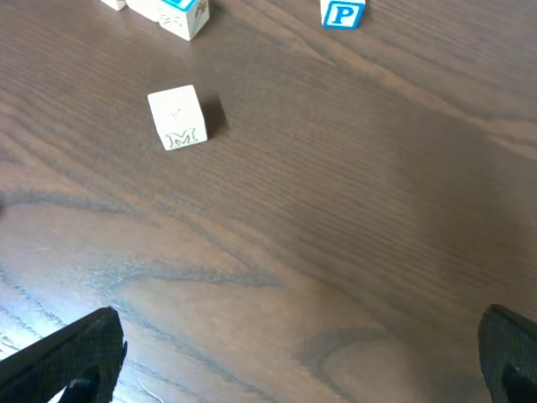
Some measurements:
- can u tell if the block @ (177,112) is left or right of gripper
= left
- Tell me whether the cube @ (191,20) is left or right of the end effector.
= left
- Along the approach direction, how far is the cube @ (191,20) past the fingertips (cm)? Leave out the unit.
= 23.5
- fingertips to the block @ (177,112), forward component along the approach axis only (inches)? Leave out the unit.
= 6.6
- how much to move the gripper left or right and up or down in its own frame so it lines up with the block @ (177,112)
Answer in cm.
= left 7.8; up 2.5
